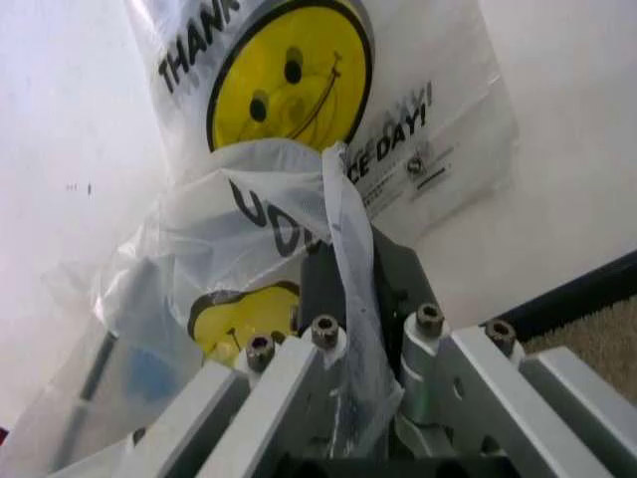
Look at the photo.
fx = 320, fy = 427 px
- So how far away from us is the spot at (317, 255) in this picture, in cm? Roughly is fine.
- Around 11 centimeters.
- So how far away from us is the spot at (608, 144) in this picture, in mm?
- About 309 millimeters.
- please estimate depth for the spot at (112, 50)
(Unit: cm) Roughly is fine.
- Estimated at 29 centimeters.
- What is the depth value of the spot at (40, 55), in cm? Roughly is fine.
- The spot at (40, 55) sits about 29 centimeters away.
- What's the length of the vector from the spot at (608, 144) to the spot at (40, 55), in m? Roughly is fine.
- 0.54 meters or so.
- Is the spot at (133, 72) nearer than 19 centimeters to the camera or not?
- no
